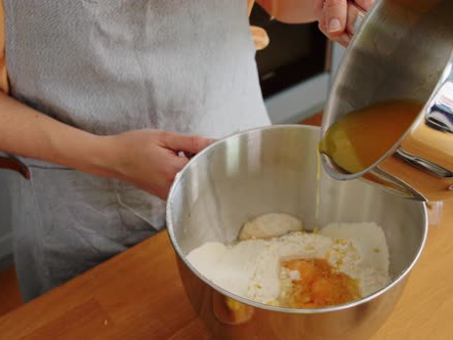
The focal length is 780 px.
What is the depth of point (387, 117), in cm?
75.5
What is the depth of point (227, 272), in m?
0.843
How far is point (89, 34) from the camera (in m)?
0.834
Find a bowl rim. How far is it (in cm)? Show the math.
Pixel: (259, 304)
Endpoints: (169, 192), (397, 284)
Span in the image = √((397 - 169)² + (284 - 192)²) = 246 px
True span ≈ 21.5 cm
Depth = focal length · true span / span in the image = 780 · 21.5 / 246 = 68.2 cm
